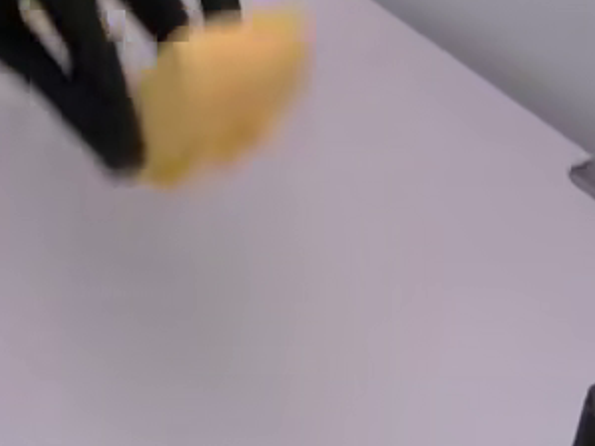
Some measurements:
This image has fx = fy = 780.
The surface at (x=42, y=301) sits 0.354 meters from the camera.
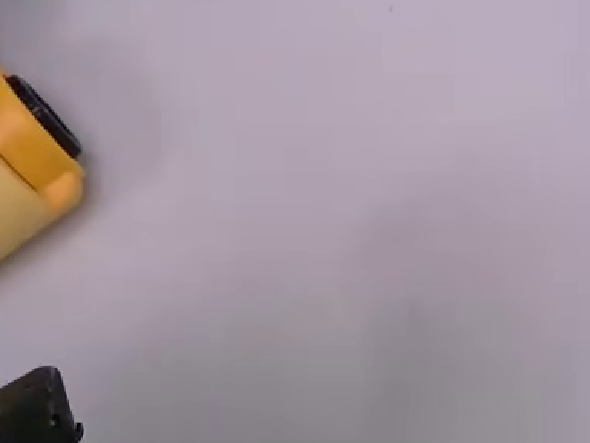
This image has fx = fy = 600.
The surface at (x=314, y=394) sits 0.179 meters from the camera.
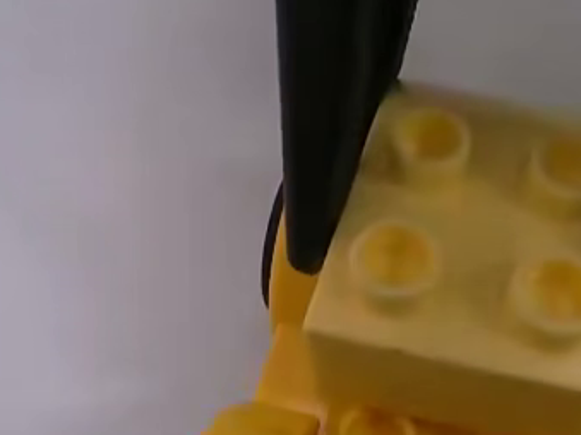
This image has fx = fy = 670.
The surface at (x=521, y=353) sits 0.067 meters from the camera.
